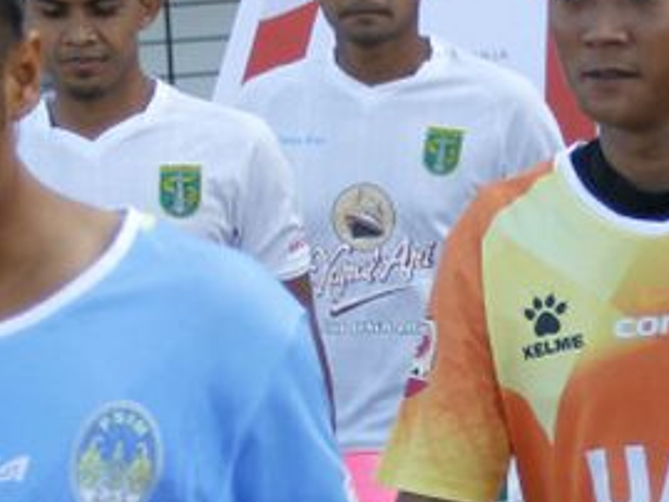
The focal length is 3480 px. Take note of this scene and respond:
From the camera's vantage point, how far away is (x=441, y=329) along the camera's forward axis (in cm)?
495

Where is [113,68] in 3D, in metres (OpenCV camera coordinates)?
(-0.49, -0.40, 7.64)

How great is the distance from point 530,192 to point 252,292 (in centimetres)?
146

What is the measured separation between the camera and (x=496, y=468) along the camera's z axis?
488 cm

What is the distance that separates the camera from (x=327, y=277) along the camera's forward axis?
802 centimetres

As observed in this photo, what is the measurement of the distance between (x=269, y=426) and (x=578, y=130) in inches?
198

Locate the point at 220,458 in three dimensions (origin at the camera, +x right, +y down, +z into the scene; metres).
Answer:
(-0.12, 0.21, 3.54)

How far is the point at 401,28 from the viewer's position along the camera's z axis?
8.16m

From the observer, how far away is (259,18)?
892 cm

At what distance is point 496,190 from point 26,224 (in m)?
1.54

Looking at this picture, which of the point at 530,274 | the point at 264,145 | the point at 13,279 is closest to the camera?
the point at 13,279

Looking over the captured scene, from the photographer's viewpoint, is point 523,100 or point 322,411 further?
point 523,100

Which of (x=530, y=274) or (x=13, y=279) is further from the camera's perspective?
(x=530, y=274)

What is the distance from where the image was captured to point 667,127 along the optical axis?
16.0 ft

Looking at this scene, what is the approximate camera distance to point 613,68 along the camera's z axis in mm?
4890

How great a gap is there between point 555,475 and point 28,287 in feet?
4.80

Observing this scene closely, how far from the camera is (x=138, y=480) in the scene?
3498mm

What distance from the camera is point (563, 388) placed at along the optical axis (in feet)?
15.8

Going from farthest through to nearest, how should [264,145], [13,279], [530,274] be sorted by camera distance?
[264,145] → [530,274] → [13,279]

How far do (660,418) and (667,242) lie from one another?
249mm

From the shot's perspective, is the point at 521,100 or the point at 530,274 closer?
the point at 530,274

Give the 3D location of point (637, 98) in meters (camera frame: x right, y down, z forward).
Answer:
(0.42, -0.21, 4.87)

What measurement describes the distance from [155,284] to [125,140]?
409 centimetres
